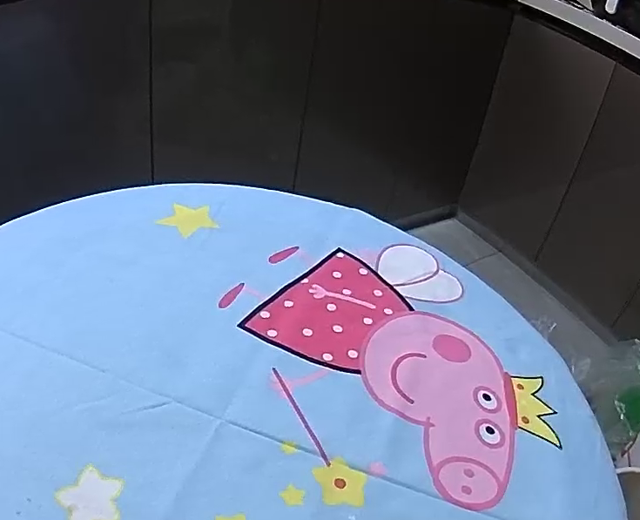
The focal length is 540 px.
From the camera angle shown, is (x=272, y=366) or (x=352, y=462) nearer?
(x=352, y=462)

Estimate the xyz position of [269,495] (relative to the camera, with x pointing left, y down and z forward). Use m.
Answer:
(0.025, 0.122, 0.260)

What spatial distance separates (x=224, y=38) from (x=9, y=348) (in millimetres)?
721

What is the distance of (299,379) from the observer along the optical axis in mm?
328

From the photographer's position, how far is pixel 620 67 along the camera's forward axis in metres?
1.14

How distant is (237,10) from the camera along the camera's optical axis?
0.86 meters

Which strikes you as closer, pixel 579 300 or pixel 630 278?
pixel 630 278

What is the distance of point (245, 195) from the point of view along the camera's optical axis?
49.4 cm

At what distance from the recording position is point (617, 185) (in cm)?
124.9

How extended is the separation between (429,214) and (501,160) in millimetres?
288

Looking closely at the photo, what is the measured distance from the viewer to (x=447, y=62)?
4.198ft

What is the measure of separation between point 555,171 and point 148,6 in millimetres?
1120

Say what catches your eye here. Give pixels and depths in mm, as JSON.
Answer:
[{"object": "desk", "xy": [90, 381], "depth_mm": 299}]

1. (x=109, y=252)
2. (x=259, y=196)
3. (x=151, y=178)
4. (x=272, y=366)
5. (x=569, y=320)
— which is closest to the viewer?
(x=272, y=366)

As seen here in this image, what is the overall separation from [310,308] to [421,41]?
39.60 inches

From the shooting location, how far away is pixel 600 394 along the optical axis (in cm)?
98.0

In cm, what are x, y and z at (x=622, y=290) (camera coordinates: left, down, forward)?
(-83.3, 3.0, 130.8)

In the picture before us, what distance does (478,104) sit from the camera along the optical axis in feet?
4.81
